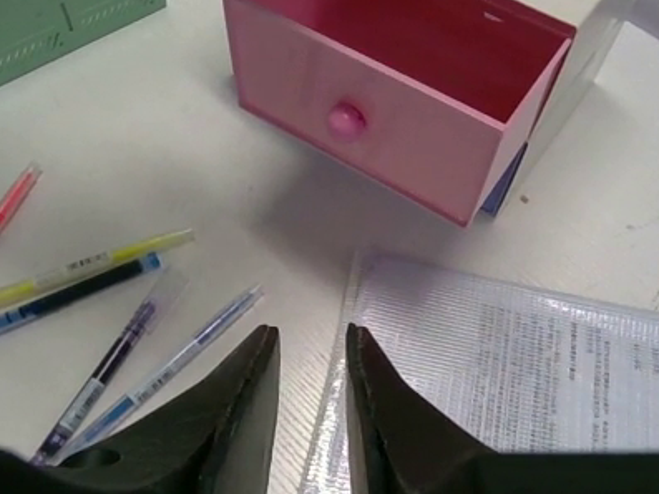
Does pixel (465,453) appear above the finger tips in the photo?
No.

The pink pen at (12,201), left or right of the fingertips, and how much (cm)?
Left 20.9 centimeters.

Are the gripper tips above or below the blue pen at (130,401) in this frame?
Above.

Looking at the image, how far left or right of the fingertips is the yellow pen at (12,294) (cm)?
Left 19.1 centimeters.

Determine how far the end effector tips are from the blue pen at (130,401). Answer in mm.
243 millimeters.

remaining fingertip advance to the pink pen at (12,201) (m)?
0.218 meters.

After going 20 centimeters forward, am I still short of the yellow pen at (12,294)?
No.

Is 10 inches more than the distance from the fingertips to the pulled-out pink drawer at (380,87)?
Yes.

